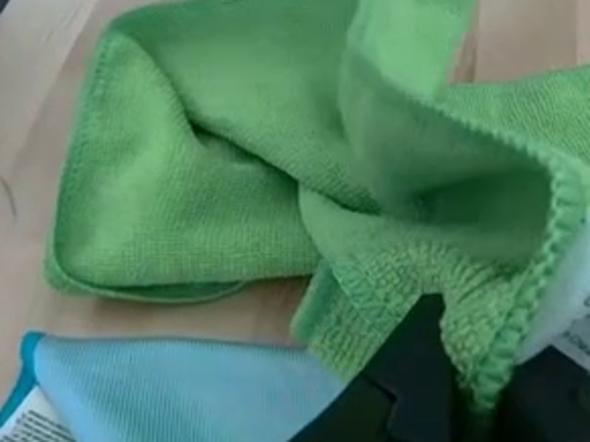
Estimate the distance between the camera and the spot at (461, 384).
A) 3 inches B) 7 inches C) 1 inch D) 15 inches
A

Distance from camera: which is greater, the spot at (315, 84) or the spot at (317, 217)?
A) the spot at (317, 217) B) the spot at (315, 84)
B

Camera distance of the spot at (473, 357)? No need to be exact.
3 inches

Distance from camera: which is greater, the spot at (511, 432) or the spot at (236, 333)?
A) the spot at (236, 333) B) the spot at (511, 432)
A

